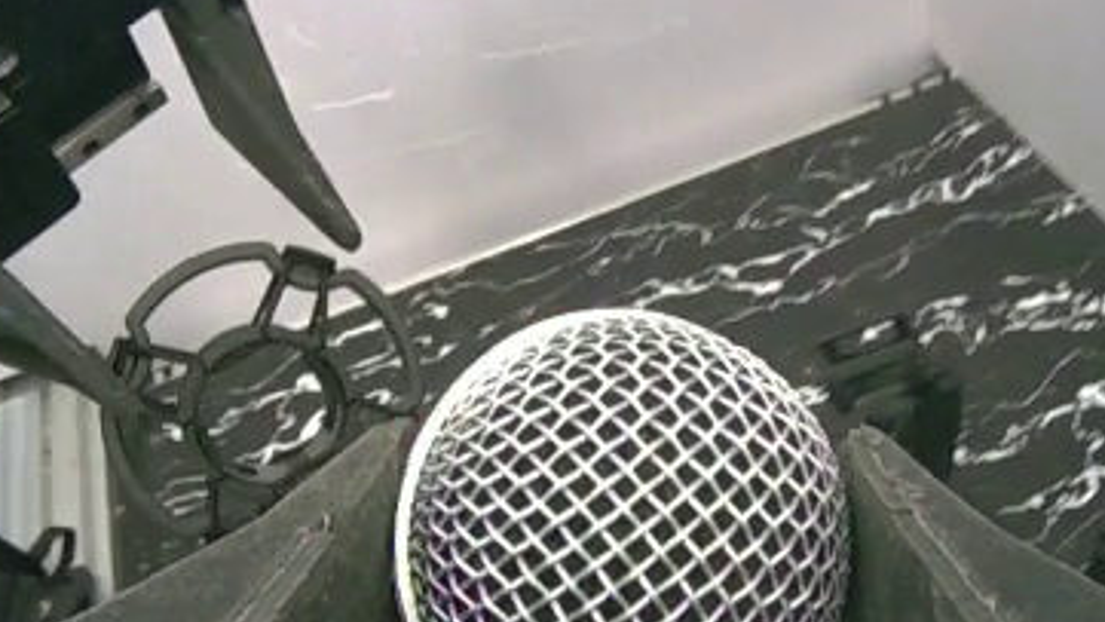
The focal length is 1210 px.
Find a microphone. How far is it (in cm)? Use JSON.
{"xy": [622, 519], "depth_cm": 11.8}
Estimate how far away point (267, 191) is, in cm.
91.3
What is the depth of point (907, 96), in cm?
100.9
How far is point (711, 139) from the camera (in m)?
1.012
